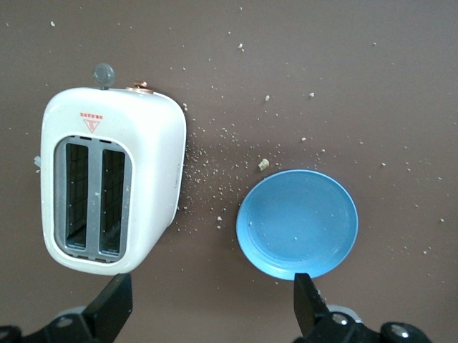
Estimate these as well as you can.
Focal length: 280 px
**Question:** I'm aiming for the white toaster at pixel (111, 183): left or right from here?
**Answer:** Left

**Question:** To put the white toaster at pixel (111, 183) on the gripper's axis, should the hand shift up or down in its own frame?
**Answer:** Up

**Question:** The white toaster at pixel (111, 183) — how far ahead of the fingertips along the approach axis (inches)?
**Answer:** About 7.0 in

